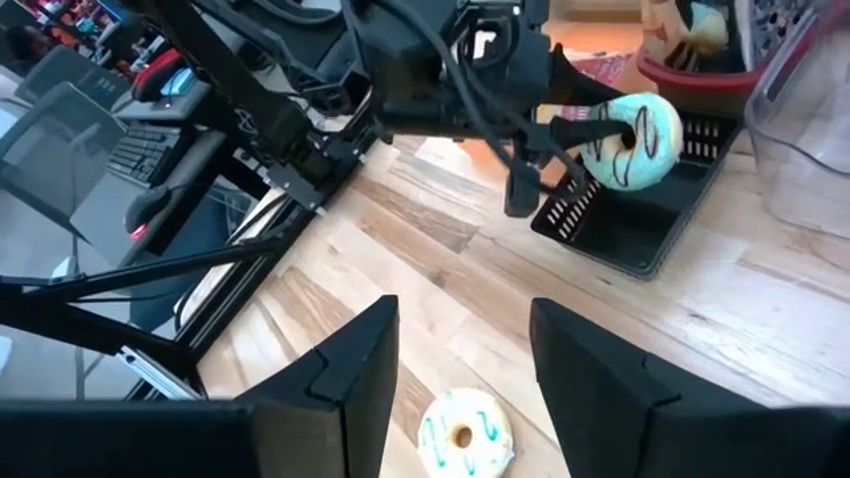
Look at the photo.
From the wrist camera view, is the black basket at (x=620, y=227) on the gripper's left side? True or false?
False.

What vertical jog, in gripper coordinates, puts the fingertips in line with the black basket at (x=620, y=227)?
Down by 0.074 m.

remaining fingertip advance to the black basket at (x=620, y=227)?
0.288 m.

